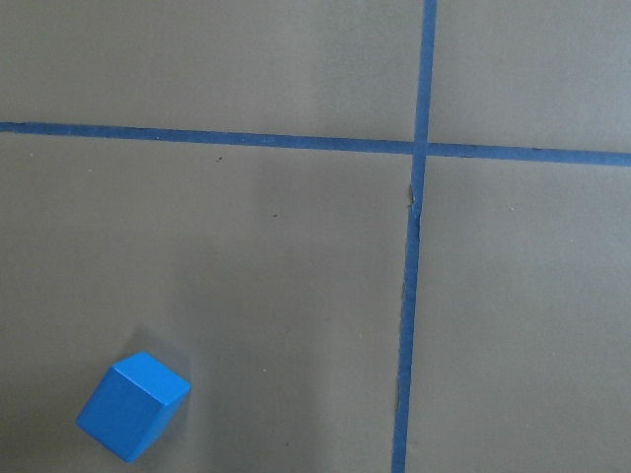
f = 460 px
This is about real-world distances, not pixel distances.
Q: Report the point-to-point distance between point (376,291) and point (214,414).
A: 16.0 cm
Q: What distance separates point (403,255) from the camera?
A: Its depth is about 35.5 cm.
Q: Judge whether point (376,291) lies more than 22 cm away from the camera.
A: yes
Q: For this image, determine the depth of point (515,247).
A: Around 34.9 cm.
Q: From where this photo was taken, how far away is point (44,405)?
A: 37.0 cm from the camera.
